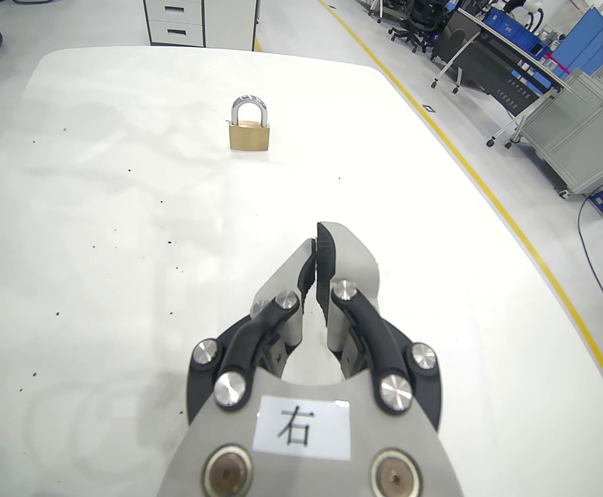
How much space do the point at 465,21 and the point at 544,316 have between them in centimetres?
423.6

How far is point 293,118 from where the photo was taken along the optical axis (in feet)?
1.070

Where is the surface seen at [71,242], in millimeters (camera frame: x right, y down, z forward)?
(-199, 7, 174)

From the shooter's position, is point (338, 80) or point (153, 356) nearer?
point (153, 356)

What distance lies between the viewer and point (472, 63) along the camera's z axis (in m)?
2.381

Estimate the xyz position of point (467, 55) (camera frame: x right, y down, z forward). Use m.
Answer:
(1.833, -2.032, 2.403)

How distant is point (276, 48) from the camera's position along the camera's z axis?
7.086ft

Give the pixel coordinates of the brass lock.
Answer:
[249,134]

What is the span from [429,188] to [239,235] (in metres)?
0.268

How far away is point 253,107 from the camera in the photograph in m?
0.319

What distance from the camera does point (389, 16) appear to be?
3.946 m

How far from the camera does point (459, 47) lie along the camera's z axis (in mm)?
2848

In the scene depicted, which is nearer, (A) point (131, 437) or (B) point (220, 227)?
(A) point (131, 437)

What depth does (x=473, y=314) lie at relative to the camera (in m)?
0.225

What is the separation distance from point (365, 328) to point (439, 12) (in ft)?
16.248

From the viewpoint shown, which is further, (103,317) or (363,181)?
(363,181)

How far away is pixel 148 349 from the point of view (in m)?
0.151

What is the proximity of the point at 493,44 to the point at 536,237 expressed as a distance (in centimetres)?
210.0
